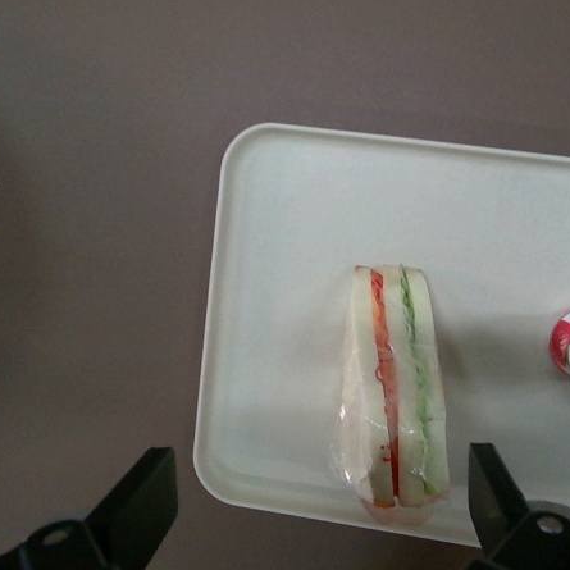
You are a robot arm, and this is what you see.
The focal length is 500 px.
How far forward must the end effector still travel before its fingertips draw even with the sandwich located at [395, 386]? 0.095 m
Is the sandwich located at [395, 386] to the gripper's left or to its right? Right
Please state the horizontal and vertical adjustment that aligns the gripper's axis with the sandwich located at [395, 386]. 0.033 m right and 0.025 m down
